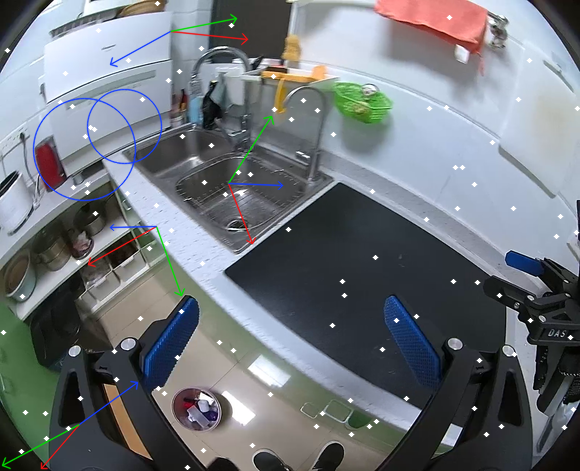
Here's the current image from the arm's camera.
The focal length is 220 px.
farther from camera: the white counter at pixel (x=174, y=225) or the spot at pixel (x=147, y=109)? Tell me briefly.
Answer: That's the spot at pixel (x=147, y=109).
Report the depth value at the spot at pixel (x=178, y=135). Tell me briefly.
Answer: About 85.3cm from the camera.
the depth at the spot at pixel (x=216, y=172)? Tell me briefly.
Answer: Around 69.8cm.
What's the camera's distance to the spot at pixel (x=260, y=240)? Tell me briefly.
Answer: I'd estimate 45.6cm.
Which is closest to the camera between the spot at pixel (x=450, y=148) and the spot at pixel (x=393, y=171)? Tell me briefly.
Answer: the spot at pixel (x=450, y=148)
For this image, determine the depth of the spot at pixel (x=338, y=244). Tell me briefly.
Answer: That's 47.1cm.
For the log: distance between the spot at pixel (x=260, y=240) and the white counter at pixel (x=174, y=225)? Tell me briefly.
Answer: Around 20.1cm.
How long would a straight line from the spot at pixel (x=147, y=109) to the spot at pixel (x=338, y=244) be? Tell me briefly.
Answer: approx 90.9cm
